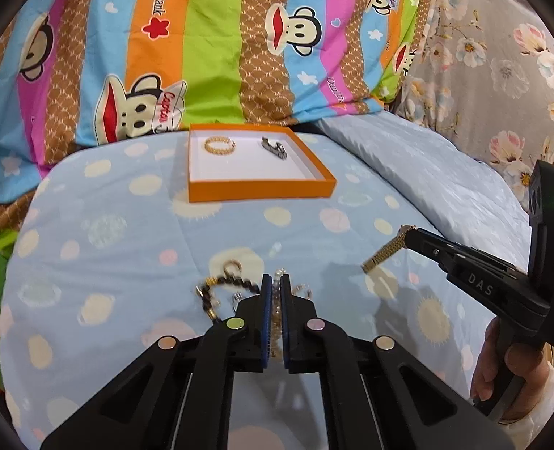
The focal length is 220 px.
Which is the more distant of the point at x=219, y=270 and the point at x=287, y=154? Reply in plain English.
Of the point at x=219, y=270 and the point at x=287, y=154, the one farther from the camera is the point at x=287, y=154.

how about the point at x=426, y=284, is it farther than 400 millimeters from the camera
no

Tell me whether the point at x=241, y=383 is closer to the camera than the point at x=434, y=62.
yes

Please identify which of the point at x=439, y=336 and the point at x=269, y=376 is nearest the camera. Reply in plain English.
Between the point at x=439, y=336 and the point at x=269, y=376, the lens is nearest to the point at x=269, y=376.

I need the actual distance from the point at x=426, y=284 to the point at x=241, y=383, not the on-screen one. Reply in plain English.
The point at x=241, y=383 lies at a distance from the point at x=426, y=284 of about 254 millimeters.

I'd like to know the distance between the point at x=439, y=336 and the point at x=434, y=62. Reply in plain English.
The distance from the point at x=439, y=336 to the point at x=434, y=62 is 1265 millimeters.

